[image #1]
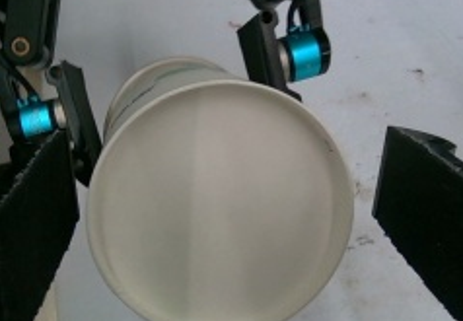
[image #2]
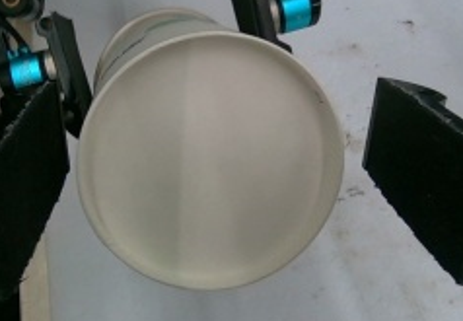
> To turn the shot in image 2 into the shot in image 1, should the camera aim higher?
yes
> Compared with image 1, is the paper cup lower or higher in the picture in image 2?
higher
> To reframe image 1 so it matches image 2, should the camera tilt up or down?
down
